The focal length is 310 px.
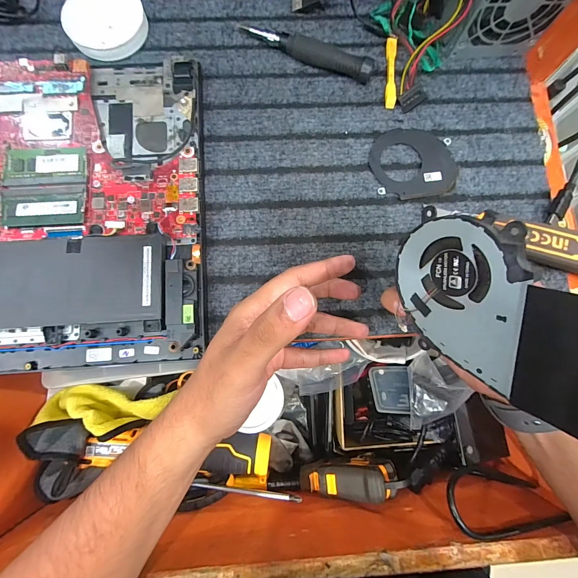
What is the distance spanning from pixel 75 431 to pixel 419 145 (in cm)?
47.7

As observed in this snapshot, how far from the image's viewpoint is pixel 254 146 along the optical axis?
12.07 inches

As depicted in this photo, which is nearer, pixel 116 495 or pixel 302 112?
pixel 116 495

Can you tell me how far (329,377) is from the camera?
372 mm

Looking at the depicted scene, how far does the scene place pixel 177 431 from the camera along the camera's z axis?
0.618ft

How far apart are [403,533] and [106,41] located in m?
0.555

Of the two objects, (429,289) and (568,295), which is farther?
(429,289)

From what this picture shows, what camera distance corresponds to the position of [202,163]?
30.2 centimetres

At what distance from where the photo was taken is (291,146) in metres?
0.308

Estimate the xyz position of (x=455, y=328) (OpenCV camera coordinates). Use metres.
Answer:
(0.094, 0.022, 0.177)

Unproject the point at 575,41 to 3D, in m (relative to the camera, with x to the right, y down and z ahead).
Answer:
(0.259, -0.224, 0.283)

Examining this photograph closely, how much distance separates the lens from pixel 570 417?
0.449 feet

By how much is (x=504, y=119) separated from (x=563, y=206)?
105 millimetres

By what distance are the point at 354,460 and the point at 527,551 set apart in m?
0.154

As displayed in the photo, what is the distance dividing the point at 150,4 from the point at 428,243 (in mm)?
389

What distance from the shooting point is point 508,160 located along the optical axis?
0.308 metres

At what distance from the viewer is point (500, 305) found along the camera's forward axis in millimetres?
152

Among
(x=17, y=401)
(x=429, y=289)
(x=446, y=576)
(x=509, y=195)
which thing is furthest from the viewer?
(x=17, y=401)

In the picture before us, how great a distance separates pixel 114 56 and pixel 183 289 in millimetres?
261

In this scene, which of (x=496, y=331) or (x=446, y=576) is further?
(x=446, y=576)

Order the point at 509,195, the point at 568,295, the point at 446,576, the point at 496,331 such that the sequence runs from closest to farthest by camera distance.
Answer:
the point at 568,295
the point at 496,331
the point at 446,576
the point at 509,195

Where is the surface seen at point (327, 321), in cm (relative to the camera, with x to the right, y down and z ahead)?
(3.2, 2.7, 25.4)

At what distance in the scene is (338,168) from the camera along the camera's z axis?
1.001ft
